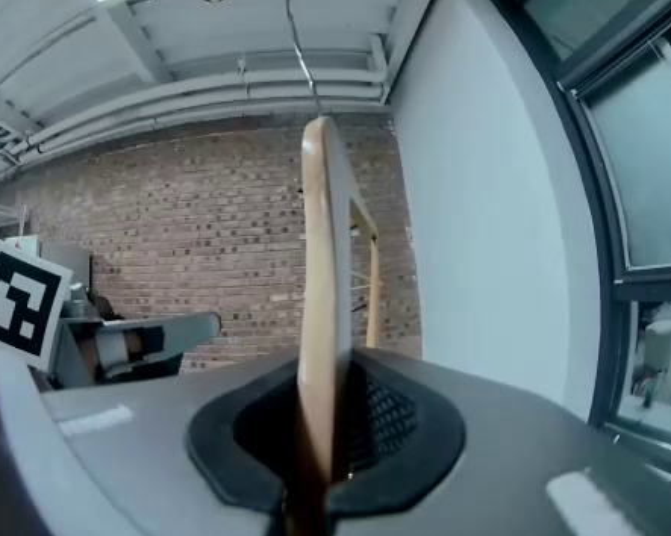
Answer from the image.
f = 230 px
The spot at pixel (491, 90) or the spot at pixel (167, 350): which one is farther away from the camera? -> the spot at pixel (491, 90)
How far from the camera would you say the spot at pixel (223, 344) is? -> 58.9 inches
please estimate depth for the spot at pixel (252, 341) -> 59.7 inches
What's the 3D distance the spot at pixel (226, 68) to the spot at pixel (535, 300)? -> 95.2 inches
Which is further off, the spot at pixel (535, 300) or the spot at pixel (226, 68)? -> the spot at pixel (226, 68)
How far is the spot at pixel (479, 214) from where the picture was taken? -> 36.0 inches
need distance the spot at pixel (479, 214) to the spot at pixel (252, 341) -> 61.2 inches
